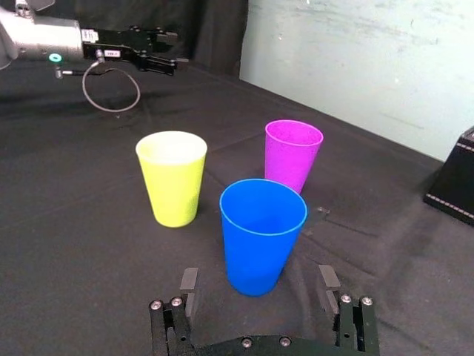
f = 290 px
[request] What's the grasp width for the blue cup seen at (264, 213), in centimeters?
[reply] about 5.6 cm
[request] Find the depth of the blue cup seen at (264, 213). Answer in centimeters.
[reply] about 25.6 cm
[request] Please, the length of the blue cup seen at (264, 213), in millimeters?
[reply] about 91 mm
